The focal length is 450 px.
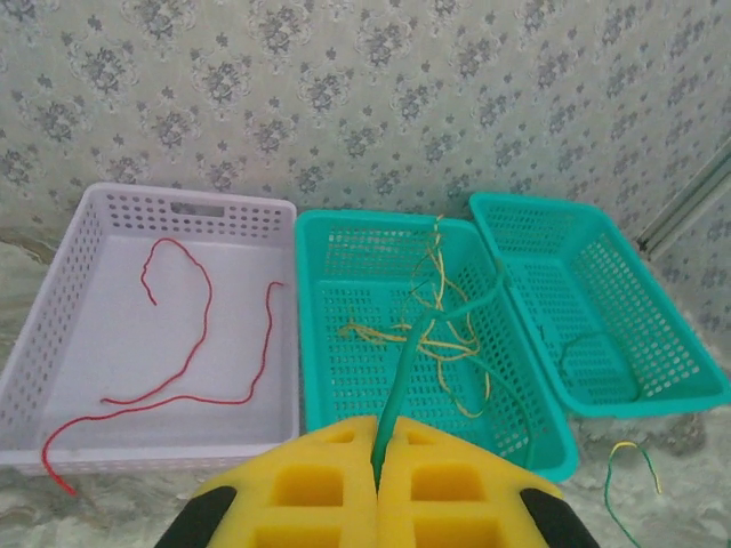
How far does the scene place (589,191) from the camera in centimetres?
77.9

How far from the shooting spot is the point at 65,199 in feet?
1.845

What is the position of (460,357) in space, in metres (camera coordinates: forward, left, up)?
(0.599, -0.120, -0.111)

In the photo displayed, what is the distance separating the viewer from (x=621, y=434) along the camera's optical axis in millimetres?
587

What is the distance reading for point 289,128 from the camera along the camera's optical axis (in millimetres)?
559

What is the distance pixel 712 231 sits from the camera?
0.820 meters

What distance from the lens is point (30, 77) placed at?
0.449 metres

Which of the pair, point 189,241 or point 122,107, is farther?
point 189,241

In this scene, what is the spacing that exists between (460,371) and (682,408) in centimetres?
25.1

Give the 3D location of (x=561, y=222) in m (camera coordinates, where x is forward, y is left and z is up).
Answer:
(0.734, -0.313, 0.087)

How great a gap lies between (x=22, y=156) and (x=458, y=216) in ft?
1.971

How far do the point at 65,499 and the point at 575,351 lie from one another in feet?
2.090

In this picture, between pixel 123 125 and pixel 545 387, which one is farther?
pixel 123 125

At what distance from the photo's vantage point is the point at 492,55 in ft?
1.778

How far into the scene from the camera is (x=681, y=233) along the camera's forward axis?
0.871 m

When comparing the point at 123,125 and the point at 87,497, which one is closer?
the point at 87,497

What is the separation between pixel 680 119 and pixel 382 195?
0.483 meters

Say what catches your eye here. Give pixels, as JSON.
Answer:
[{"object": "short yellow-green wire", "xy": [624, 444]}, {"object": "green cable", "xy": [402, 372]}]
